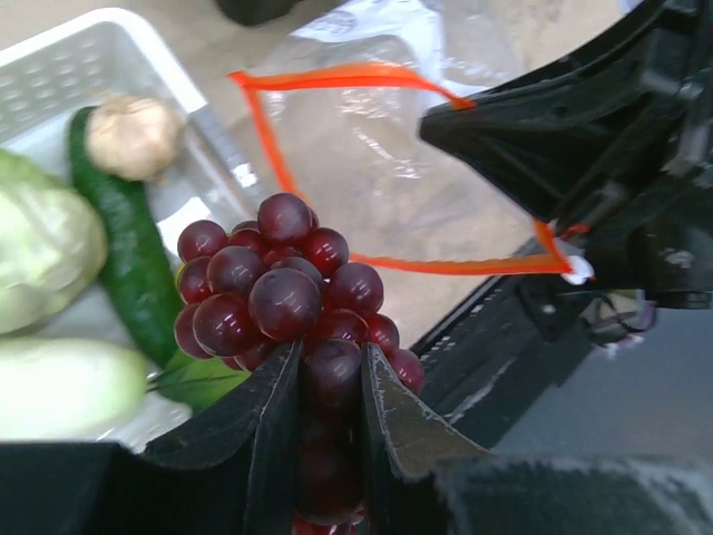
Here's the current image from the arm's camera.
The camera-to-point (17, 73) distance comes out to 23.5 cm.
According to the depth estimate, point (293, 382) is 10.4 cm from the camera.
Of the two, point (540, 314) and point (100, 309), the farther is point (540, 314).
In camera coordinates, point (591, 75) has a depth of 18.3 cm.
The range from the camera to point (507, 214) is 46.2 cm.
